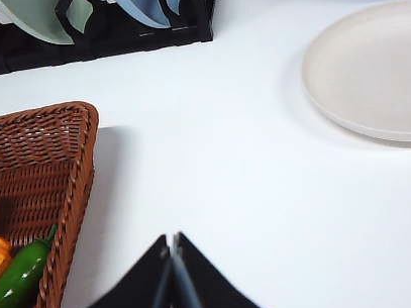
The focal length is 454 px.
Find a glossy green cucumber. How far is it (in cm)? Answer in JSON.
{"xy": [8, 290], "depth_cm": 35.4}
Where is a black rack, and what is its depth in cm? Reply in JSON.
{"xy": [92, 30], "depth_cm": 64.2}
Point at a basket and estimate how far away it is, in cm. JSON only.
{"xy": [54, 133], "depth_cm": 47.4}
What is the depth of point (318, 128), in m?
0.440
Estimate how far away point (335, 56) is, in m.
0.486
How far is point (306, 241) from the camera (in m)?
0.363
